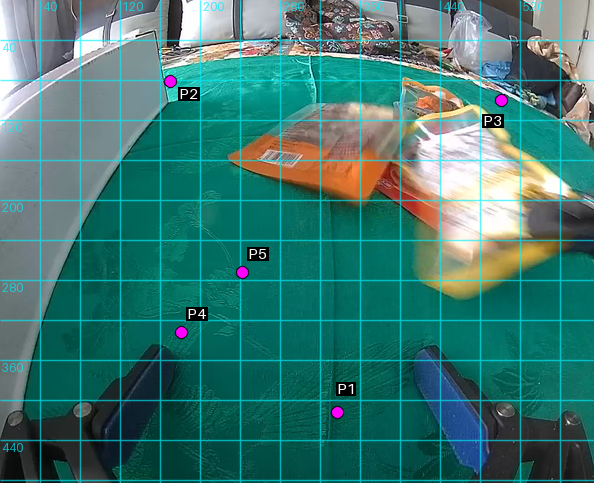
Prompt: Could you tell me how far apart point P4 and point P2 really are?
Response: 40.6 centimetres

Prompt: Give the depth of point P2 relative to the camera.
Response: 35.5 centimetres

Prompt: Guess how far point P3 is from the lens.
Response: 39.1 centimetres

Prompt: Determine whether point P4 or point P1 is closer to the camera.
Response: point P1

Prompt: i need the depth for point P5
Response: 13.2 centimetres

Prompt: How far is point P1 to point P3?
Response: 59.3 centimetres

